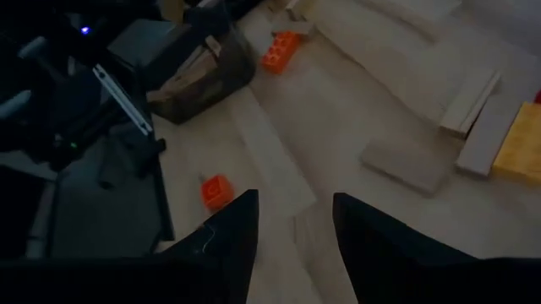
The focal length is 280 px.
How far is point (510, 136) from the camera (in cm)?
22.5
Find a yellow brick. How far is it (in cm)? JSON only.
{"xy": [517, 163], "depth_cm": 21.5}
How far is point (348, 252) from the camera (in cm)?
9.0
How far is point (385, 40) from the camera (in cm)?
35.2
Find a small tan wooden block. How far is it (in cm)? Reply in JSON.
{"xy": [410, 165], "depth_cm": 25.7}
